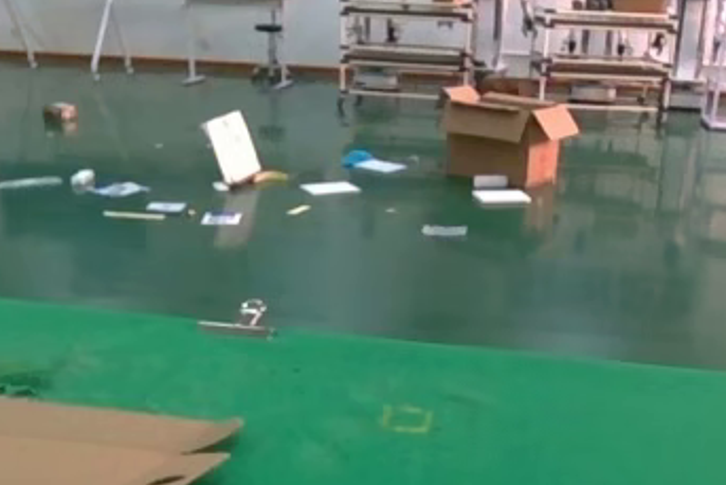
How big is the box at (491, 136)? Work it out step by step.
Physical span ~ 61.8 cm
Opposite edges: (443, 128), (557, 148)
Span in the image = sqrt((557 - 443)**2 + (148 - 128)**2) = 116 px
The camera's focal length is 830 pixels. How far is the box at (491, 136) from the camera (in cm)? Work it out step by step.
Depth = focal length * physical span / span in the image = 830 * 61.8 / 116 = 442.2 cm
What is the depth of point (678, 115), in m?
5.886
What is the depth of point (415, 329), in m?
2.748
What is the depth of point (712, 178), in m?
4.539
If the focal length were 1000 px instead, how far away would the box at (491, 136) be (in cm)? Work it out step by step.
Depth = focal length * physical span / span in the image = 1000 * 61.8 / 116 = 532.8 cm
